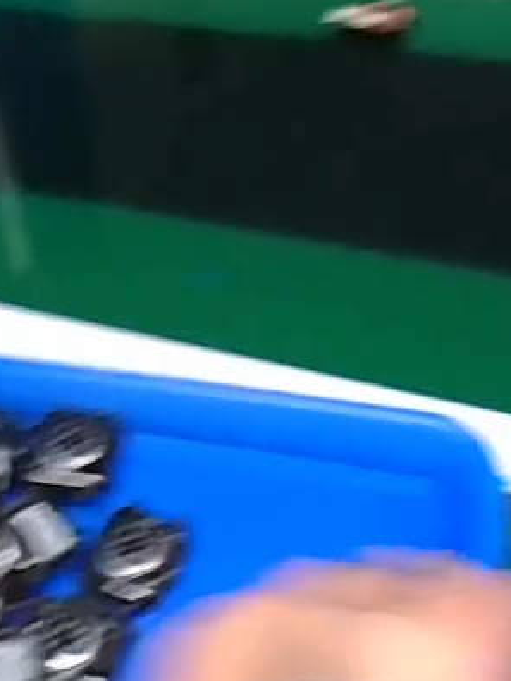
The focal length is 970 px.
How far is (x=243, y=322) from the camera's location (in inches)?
22.83

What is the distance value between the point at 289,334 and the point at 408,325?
0.071m

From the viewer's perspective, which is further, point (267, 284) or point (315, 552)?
point (267, 284)

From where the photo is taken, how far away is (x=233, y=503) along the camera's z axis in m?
0.415

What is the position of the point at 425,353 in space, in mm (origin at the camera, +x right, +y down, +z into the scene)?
(95, 8, 544)

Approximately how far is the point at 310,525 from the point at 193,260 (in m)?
0.223

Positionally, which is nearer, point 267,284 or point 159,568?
point 159,568

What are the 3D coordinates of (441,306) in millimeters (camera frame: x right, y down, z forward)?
(102, -18, 539)

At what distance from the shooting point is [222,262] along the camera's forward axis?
1.905ft

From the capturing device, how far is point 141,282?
0.584m

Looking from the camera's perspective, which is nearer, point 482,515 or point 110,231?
point 482,515

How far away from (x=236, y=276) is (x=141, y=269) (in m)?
0.058

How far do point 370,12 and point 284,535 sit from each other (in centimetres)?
41.2

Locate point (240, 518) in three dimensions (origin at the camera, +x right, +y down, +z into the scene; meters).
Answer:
(-0.007, 0.077, 0.412)

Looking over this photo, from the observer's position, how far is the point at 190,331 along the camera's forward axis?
1.922 feet

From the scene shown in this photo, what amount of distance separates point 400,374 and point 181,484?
0.589ft

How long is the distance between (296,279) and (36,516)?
23.4cm

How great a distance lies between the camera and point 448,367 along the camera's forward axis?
1.764 feet

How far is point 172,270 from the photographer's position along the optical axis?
22.94 inches

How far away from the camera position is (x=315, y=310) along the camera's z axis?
571mm

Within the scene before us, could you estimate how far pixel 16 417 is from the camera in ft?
1.422
